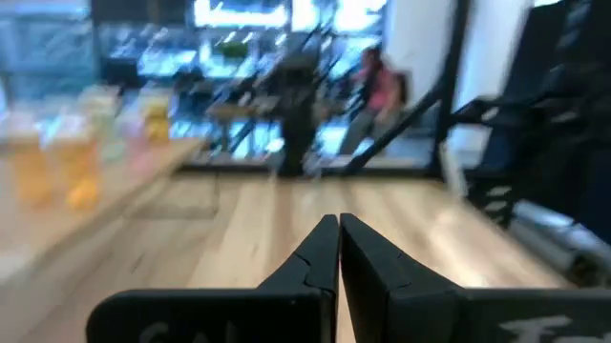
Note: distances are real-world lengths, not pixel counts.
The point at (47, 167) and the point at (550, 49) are 133.3 inches apart.
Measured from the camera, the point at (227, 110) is 81.5 inches away.
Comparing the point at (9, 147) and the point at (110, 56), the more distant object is the point at (110, 56).
